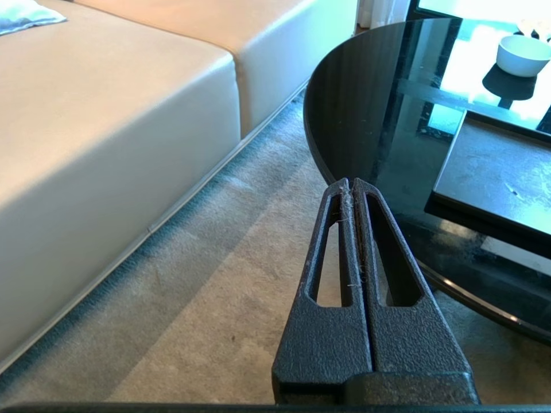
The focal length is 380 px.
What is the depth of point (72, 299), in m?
0.732
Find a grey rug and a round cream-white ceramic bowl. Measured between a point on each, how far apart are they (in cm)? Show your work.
Grey rug: pixel (169, 337), depth ≈ 83.7 cm
Round cream-white ceramic bowl: pixel (523, 52), depth ≈ 85.0 cm
Gap across the image ≈ 102.8 cm
Depth gap = 85.0 − 83.7 = 1.3 cm
Total distance = √(gap across the image² + depth gap²) = √(102.8² + 1.3²) = 102.8 cm
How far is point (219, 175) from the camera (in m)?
1.196
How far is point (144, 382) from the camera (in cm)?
76.9
